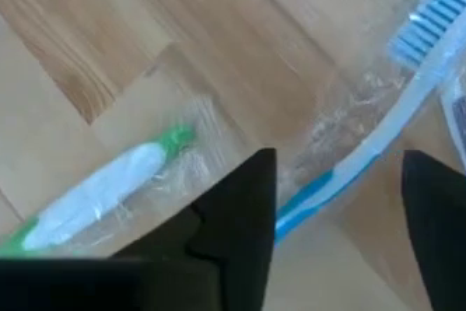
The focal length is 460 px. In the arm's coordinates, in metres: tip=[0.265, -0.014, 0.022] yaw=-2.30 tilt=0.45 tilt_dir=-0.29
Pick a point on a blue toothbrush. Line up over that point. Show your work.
Blue toothbrush: pixel (410, 102)
Spot straight below the gripper: (351, 154)
Error right in the image ≈ 0.018 m
Error up in the image ≈ 0.016 m
Image right, in the arm's axes = (cos(yaw), sin(yaw)) = (cos(-2.30), sin(-2.30)) = (-0.666, -0.746)
Image up, in the arm's axes = (-sin(yaw), cos(yaw)) = (0.746, -0.666)
Move = error right × image right + error up × image up = 0.018 × (-0.666, -0.746) + 0.016 × (0.746, -0.666) = (0.000, -0.024) m
Target = tip + move = (0.265, -0.014) + (0.000, -0.024) = (0.265, -0.038) m
Distance to move = √(0.000² + (-0.024)²) = 0.024 m
Lined up before moving (within 0.02 m)? 0.024 ≥ 0.02, so no
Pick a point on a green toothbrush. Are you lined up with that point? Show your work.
Green toothbrush: pixel (108, 192)
Spot straight below the gripper: (351, 154)
Error right in the image ≈ -0.083 m
Error up in the image ≈ -0.014 m
Image right, in the arm's axes = (cos(yaw), sin(yaw)) = (cos(-2.30), sin(-2.30)) = (-0.666, -0.746)
Image up, in the arm's axes = (-sin(yaw), cos(yaw)) = (0.746, -0.666)
Move = error right × image right + error up × image up = -0.083 × (-0.666, -0.746) + (-0.014) × (0.746, -0.666) = (0.045, 0.071) m
Target = tip + move = (0.265, -0.014) + (0.045, 0.071) = (0.310, 0.057) m
Distance to move = √(0.045² + 0.071²) = 0.084 m
Lined up (within 0.02 m)? 0.084 ≥ 0.02, so no
